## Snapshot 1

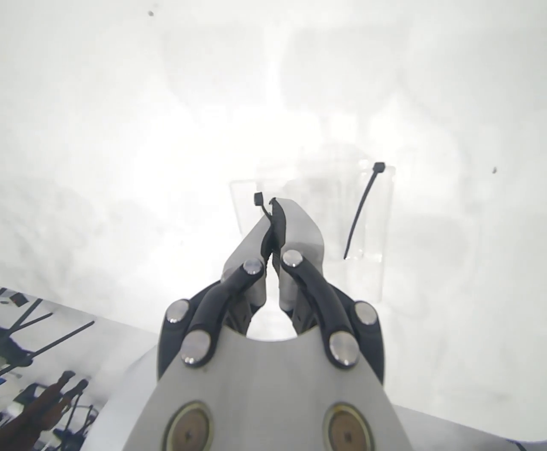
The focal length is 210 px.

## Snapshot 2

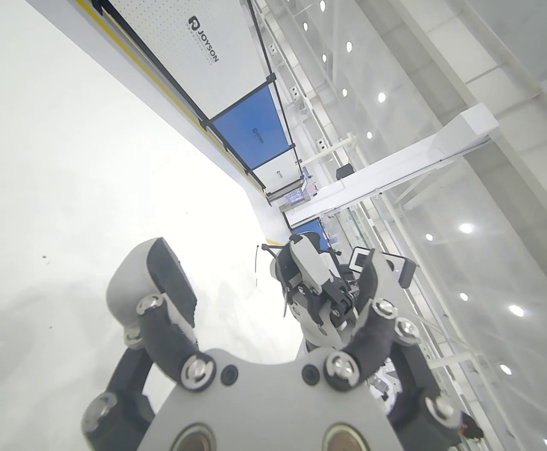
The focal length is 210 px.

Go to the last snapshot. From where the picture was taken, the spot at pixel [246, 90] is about 1858 millimeters away.
